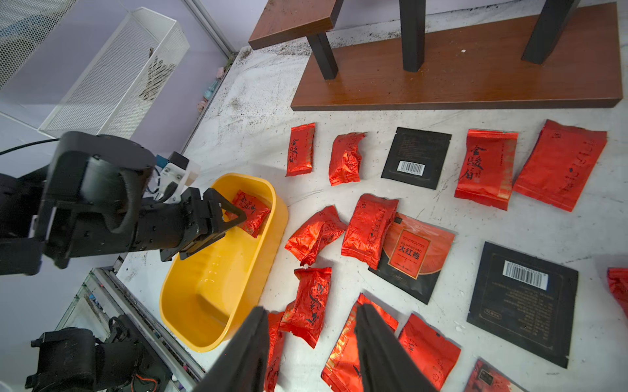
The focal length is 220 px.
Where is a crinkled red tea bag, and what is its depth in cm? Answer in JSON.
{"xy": [323, 227], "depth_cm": 32.1}
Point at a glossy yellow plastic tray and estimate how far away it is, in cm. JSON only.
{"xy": [214, 283], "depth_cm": 40.5}
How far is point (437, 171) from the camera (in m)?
0.316
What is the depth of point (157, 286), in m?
0.465
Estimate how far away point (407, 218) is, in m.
0.310
